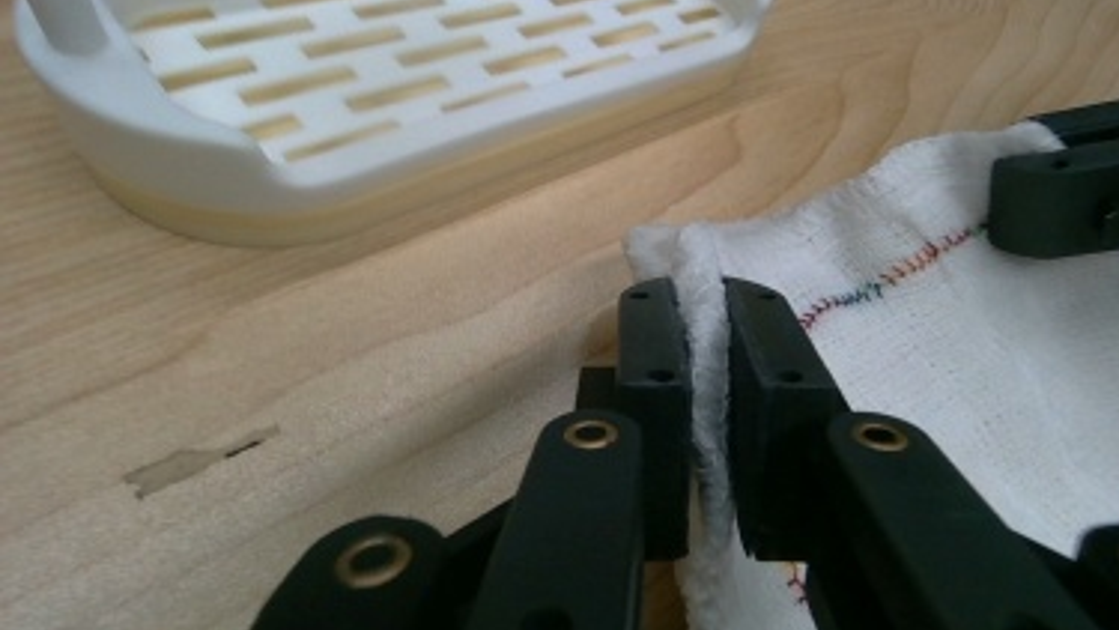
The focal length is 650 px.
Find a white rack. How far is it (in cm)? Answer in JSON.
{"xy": [389, 61], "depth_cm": 13.8}
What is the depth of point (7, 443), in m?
0.091
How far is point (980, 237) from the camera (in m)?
0.142
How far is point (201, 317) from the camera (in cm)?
10.8
